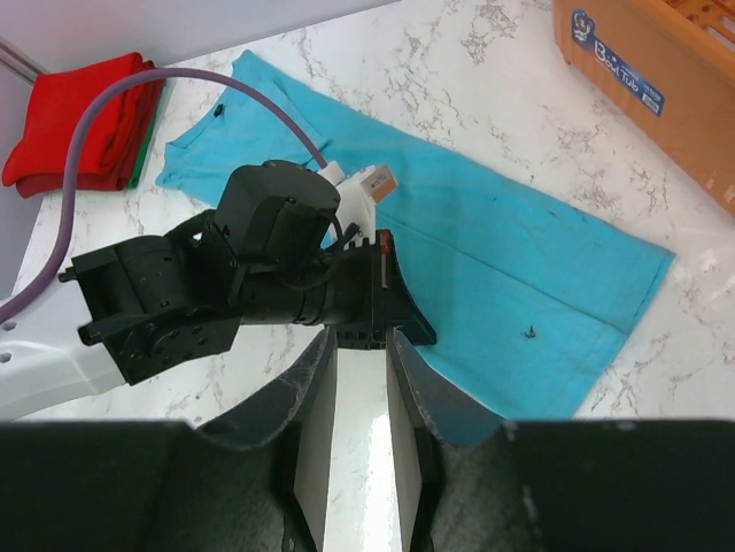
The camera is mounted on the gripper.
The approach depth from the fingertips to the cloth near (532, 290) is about 18.3 centimeters.
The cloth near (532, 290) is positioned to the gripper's right.
